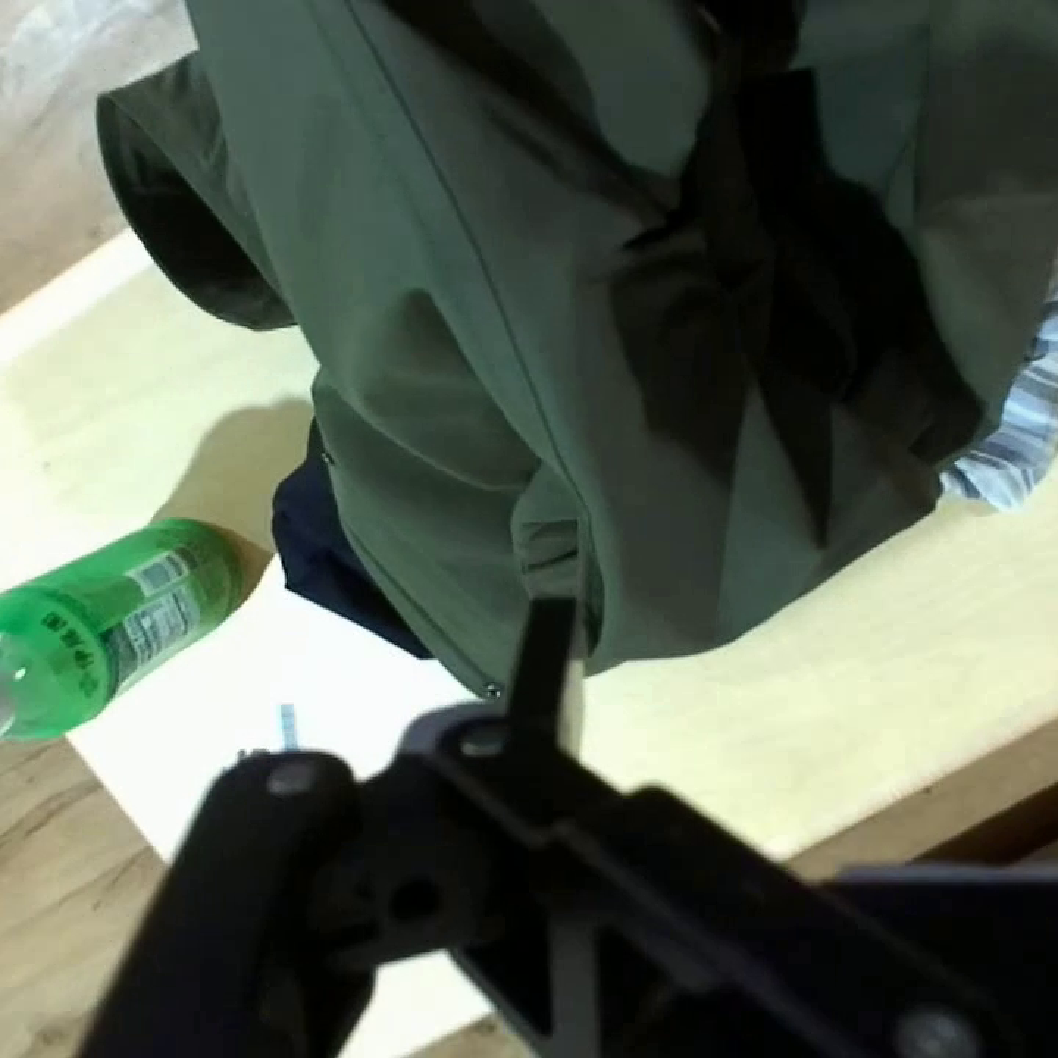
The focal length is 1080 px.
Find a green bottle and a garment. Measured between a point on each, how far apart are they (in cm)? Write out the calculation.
Green bottle: at (103, 634), depth ≈ 46.8 cm
Garment: at (641, 366), depth ≈ 29.5 cm
Gap across the image ≈ 25.5 cm
Depth gap = 46.8 - 29.5 = 17.3 cm
Distance = √(gap across the image² + depth gap²) = √(25.5² + 17.3²) = 30.8 cm
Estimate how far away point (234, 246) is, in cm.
49.6
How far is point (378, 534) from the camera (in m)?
0.487
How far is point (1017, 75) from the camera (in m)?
0.233
